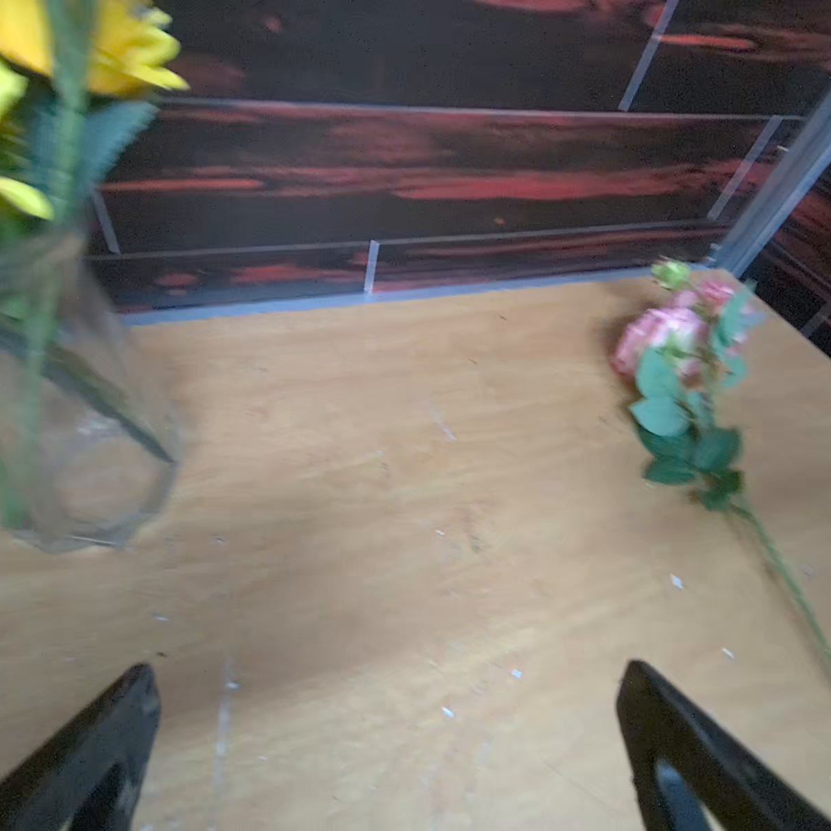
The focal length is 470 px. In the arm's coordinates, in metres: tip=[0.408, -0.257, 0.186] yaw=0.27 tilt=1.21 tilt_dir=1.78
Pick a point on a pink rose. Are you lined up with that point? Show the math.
Pink rose: pixel (660, 327)
Where the gripper would land if it went straight down: (322, 789)
Offset right in the picture: about 0.264 m
Offset up in the picture: about 0.301 m
Picture right, in the arm's axes = (cos(yaw), sin(yaw)) = (cos(0.27), sin(0.27)) = (0.964, 0.267)
Picture up, in the arm's axes = (-sin(yaw), cos(yaw)) = (-0.267, 0.964)
Move = offset right * picture right + offset up * picture up = 0.264 * (0.964, 0.267) + 0.301 * (-0.267, 0.964) = (0.174, 0.361) m
New position = tip + move = (0.408, -0.257) + (0.174, 0.361) = (0.582, 0.104) m
Distance to move = sqrt(0.174^2 + 0.361^2) = 0.401 m
Lined up (within 0.02 m)? 0.401 >= 0.02, so no
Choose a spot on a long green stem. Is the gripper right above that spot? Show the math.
Long green stem: pixel (744, 509)
Where the gripper would land if it went straight down: (322, 789)
Offset right in the picture: about 0.312 m
Offset up in the picture: about 0.168 m
Picture right, in the arm's axes = (cos(yaw), sin(yaw)) = (cos(0.27), sin(0.27)) = (0.964, 0.267)
Picture up, in the arm's axes = (-sin(yaw), cos(yaw)) = (-0.267, 0.964)
Move = offset right * picture right + offset up * picture up = 0.312 * (0.964, 0.267) + 0.168 * (-0.267, 0.964) = (0.256, 0.245) m
New position = tip + move = (0.408, -0.257) + (0.256, 0.245) = (0.664, -0.012) m
Distance to move = sqrt(0.256^2 + 0.245^2) = 0.354 m
Lined up (within 0.02 m)? 0.354 >= 0.02, so no
